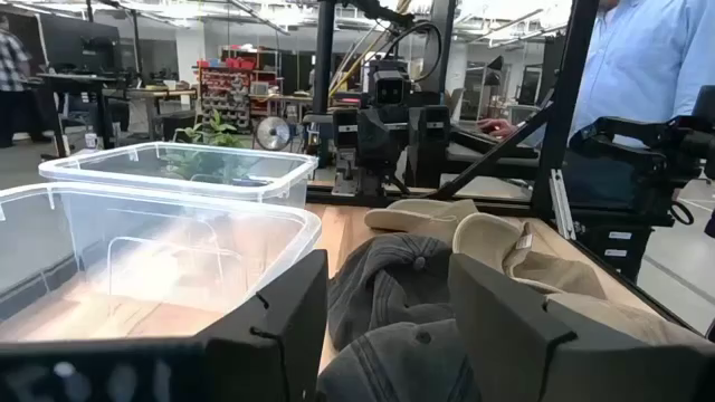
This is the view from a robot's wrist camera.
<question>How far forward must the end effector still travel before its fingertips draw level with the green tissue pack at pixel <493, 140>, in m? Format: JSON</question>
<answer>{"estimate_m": null}</answer>
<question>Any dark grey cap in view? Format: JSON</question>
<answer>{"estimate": true}</answer>
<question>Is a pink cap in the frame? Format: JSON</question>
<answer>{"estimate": false}</answer>
